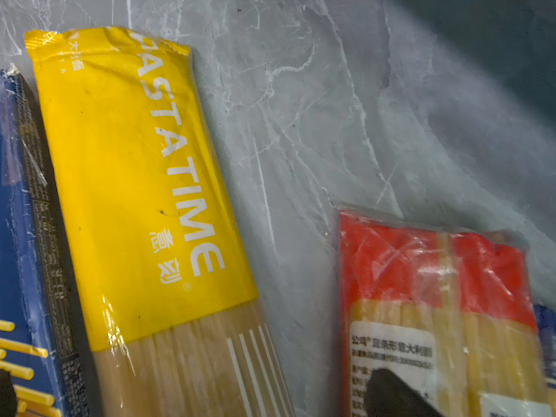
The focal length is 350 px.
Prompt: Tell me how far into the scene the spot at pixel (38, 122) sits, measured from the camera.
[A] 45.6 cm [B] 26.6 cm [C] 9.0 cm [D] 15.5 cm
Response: [D] 15.5 cm

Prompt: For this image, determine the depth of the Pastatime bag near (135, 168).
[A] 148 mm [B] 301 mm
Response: [A] 148 mm

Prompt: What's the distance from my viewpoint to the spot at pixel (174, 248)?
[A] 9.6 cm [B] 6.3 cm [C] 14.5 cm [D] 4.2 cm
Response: [C] 14.5 cm

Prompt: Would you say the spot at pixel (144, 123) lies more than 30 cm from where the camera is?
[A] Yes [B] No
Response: [B] No

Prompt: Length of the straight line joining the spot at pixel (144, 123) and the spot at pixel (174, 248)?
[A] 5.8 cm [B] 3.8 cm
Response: [A] 5.8 cm

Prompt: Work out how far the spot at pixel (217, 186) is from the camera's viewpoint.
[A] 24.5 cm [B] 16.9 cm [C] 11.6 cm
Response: [B] 16.9 cm

